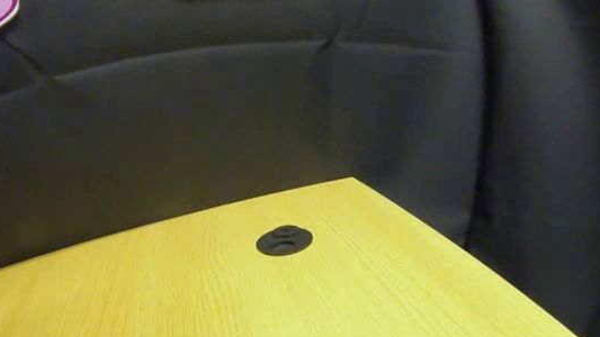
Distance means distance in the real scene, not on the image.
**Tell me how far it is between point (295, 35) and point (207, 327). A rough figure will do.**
37 cm or so.

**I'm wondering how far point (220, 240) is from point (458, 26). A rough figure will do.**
Roughly 50 cm in a straight line.

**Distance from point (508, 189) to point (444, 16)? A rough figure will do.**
I'd say 33 cm.

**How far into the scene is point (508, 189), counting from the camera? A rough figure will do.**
I'd say 54 cm.

